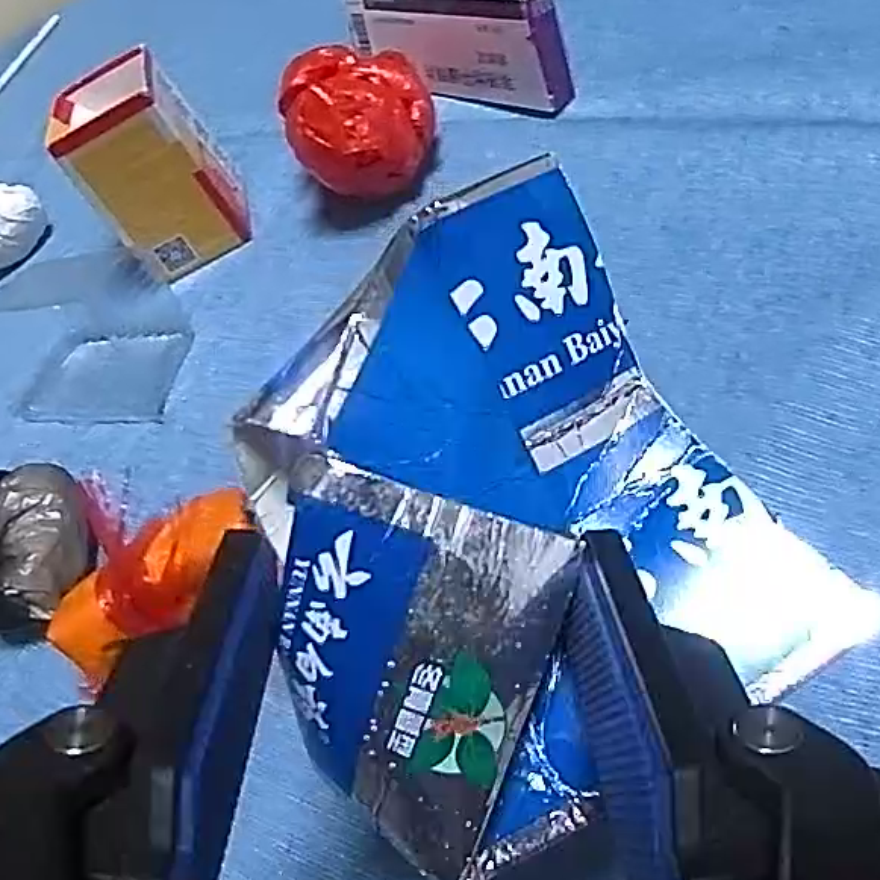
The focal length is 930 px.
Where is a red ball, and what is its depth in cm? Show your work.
Location: (358, 120)
Endpoints: (279, 116), (435, 135)
Size in the image = √((435 - 279)² + (135 - 116)²) = 157 px
Actual size ≈ 5.6 cm
Depth = focal length · actual size / size in the image = 930 · 5.6 / 157 = 33.2 cm
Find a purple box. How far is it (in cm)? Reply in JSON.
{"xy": [464, 37], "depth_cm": 34.0}
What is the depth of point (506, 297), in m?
0.127
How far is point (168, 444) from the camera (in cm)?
30.1
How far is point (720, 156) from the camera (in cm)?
27.7
